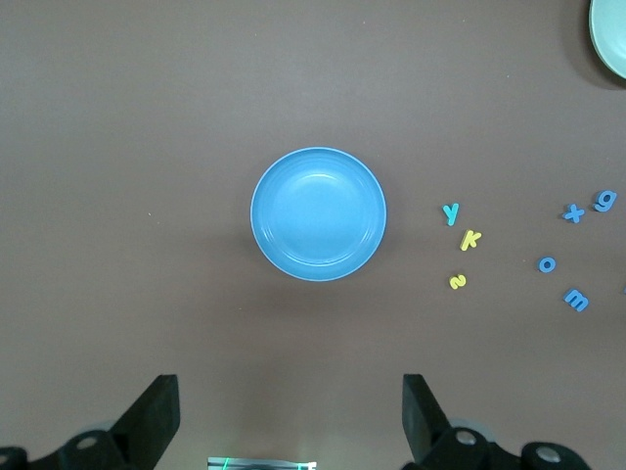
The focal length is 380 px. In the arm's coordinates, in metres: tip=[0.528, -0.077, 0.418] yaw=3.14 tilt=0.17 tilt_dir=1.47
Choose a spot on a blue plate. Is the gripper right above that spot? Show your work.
Blue plate: at (319, 213)
Spot straight below the gripper: (313, 210)
Offset right in the image: about 0.009 m
Offset up in the image: about -0.006 m
Image right, in the arm's axes = (cos(yaw), sin(yaw)) = (cos(3.14), sin(3.14)) = (-1.000, 0.002)
Image up, in the arm's axes = (-sin(yaw), cos(yaw)) = (-0.002, -1.000)
Move = offset right * image right + offset up * image up = 0.009 * (-1.000, 0.002) + (-0.006) * (-0.002, -1.000) = (-0.009, 0.006) m
Target = tip + move = (0.528, -0.077) + (-0.009, 0.006) = (0.519, -0.071) m
Distance to move = sqrt((-0.009)^2 + 0.006^2) = 0.011 m
Lined up (within 0.02 m)? 0.011 < 0.02, so yes
